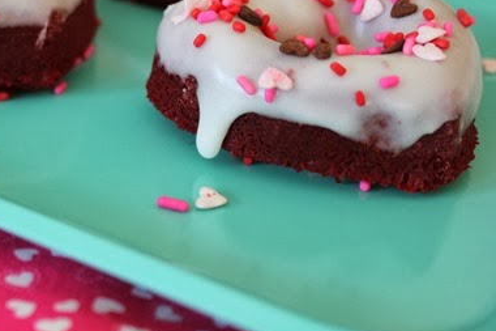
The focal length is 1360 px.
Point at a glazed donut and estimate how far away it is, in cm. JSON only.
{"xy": [323, 73], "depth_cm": 31.8}
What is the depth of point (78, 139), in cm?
34.8
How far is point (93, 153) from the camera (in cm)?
34.1
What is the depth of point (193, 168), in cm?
33.4
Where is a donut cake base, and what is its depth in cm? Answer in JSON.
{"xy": [321, 143], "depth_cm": 32.2}
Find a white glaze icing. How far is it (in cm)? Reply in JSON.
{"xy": [316, 77], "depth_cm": 31.8}
